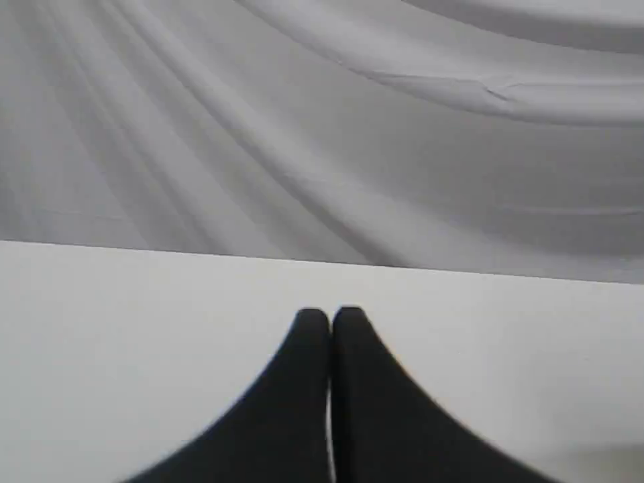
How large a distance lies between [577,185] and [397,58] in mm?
408

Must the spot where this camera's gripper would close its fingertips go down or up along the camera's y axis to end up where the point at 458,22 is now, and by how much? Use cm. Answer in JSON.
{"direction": "up", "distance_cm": 38.3}

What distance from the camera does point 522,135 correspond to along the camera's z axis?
1058 millimetres

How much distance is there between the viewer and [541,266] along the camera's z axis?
120.7 cm

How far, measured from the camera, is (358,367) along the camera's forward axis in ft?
0.30

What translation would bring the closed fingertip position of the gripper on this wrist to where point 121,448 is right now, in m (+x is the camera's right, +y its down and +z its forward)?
(-0.140, 0.119, 0.303)

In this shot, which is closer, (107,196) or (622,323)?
(622,323)

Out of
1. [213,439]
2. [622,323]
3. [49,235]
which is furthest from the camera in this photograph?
[49,235]

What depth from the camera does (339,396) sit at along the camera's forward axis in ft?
0.31

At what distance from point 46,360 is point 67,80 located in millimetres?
728

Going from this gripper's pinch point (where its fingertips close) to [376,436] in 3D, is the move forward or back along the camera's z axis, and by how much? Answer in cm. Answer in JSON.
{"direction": "back", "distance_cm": 5.1}

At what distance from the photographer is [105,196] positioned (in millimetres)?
1167

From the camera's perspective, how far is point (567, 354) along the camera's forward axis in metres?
0.54

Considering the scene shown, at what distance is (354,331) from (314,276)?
0.57m

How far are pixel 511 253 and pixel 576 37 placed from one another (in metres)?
0.42

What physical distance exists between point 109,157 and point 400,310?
74.8 cm

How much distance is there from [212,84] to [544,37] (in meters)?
0.57

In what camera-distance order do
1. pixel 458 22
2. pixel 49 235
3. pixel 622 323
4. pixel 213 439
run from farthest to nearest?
pixel 49 235 → pixel 458 22 → pixel 622 323 → pixel 213 439

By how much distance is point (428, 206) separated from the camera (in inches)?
44.85

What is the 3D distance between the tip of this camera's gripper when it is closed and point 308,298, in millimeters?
509

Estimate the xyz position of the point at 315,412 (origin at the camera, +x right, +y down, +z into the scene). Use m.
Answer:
(-0.001, 0.022, 0.079)

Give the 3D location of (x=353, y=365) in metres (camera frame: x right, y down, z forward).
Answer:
(0.005, 0.019, 0.092)

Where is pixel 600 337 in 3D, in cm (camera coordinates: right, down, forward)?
(25.8, 8.9, 57.0)

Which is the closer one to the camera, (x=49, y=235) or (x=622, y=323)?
(x=622, y=323)

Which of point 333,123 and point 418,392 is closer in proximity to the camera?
point 418,392

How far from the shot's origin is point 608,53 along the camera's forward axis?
981 millimetres

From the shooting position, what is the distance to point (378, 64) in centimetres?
101.9
